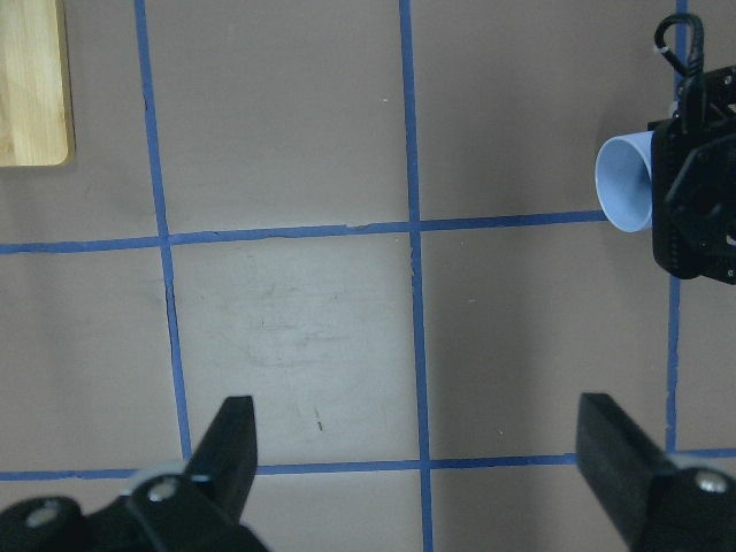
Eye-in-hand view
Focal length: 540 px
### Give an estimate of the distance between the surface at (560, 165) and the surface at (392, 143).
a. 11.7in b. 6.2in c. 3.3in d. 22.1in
b.

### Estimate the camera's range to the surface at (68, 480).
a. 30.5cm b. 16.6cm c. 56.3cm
c.

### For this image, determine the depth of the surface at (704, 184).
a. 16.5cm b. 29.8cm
b.

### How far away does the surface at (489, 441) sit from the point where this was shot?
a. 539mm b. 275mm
a.

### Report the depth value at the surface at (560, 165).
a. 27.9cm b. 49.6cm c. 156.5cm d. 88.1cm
b.

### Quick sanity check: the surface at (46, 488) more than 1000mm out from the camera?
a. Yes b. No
b.

